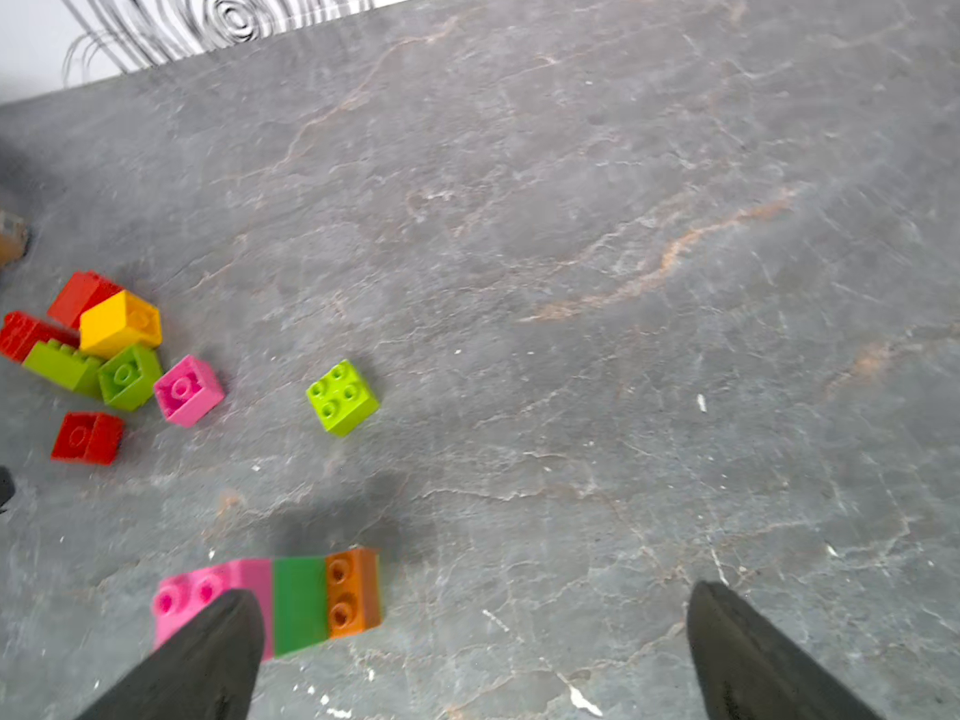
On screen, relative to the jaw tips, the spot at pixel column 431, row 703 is lower.
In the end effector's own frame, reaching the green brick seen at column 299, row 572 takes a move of 2.9 inches to the left, 2.9 inches down and 2.6 inches forward.
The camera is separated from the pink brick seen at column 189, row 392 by 12.2 inches.
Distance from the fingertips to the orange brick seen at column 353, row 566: 5.2 inches.
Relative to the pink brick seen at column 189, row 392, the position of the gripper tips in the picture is lower.
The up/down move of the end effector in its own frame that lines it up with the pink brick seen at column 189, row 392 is 3.0 inches down.
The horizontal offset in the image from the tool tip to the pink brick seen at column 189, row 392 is 7.7 inches to the left.
